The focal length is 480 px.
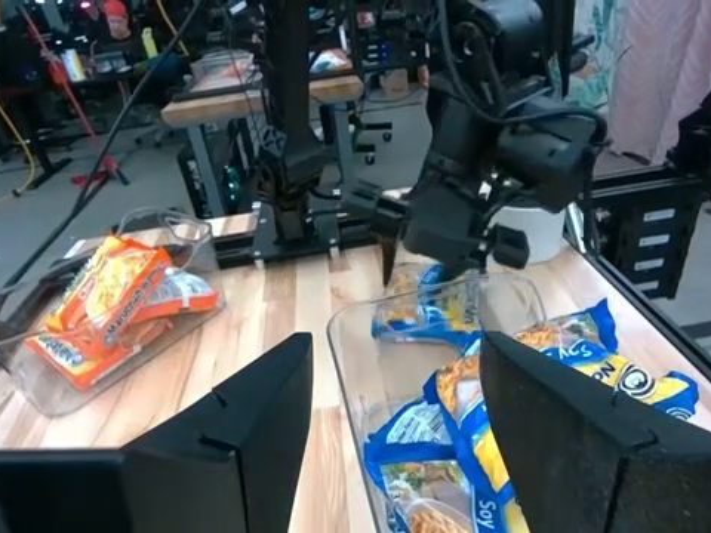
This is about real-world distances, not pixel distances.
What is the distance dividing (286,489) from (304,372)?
0.020m

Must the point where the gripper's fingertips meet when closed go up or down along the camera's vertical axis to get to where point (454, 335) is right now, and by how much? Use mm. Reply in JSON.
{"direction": "down", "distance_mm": 52}

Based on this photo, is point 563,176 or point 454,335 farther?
point 454,335

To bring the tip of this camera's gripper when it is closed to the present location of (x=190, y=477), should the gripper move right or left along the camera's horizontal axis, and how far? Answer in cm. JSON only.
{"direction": "left", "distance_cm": 2.5}

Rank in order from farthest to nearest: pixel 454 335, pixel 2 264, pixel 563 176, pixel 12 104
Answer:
pixel 12 104
pixel 2 264
pixel 454 335
pixel 563 176

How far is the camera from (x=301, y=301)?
0.606 metres

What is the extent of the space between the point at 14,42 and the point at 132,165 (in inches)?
44.78

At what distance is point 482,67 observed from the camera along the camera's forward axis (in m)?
0.369

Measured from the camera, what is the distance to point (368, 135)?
3.868m

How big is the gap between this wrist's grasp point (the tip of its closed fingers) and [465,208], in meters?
0.330

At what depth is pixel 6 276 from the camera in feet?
8.641

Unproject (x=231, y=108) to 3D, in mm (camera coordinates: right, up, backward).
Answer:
(-473, 602, -1831)

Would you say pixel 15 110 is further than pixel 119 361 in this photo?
Yes

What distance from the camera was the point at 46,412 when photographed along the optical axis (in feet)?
1.584

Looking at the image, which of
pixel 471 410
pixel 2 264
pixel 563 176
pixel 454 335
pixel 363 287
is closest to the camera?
pixel 471 410

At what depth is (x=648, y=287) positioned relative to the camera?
0.782 m

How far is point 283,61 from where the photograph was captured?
53.4cm

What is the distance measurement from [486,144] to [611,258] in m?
0.467

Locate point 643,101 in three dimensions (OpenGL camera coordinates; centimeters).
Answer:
(173.8, 99.6, -289.4)

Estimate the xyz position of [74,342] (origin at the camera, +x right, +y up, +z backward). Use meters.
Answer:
(-0.298, -0.081, -0.502)

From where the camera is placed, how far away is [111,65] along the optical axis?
142.19 inches

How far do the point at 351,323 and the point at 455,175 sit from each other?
0.716 ft

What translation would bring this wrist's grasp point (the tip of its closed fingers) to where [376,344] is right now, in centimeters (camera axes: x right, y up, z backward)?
(1.4, -6.4, -41.0)

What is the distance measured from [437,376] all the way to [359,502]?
11.7cm

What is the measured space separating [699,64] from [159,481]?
3.149 m

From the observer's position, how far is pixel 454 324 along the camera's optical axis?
499 mm

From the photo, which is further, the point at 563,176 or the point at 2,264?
the point at 2,264
